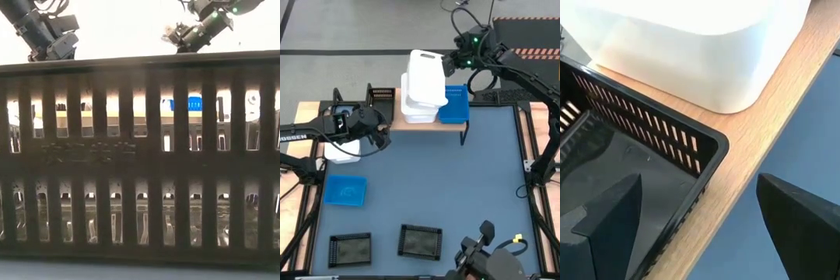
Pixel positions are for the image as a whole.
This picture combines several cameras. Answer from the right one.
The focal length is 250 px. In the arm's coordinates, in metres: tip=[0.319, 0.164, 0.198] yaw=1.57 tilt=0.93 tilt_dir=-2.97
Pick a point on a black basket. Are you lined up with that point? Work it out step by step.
Black basket: at (581, 155)
Where the gripper would land if lowered straight down: (700, 187)
Gap right in the image: about -0.101 m
Gap up in the image: about 0.057 m
Image right, in the arm's axes = (cos(yaw), sin(yaw)) = (cos(1.57), sin(1.57)) = (0.001, 1.000)
Image up, in the arm's axes = (-sin(yaw), cos(yaw)) = (-1.000, 0.001)
Move = gap right * image right + gap up * image up = -0.101 * (0.001, 1.000) + 0.057 * (-1.000, 0.001) = (-0.057, -0.101) m
Goal = tip + move = (0.319, 0.164) + (-0.057, -0.101) = (0.262, 0.063) m
Distance to move = sqrt((-0.057)^2 + (-0.101)^2) = 0.116 m
Lined up (within 0.02 m)? 0.116 >= 0.02, so no
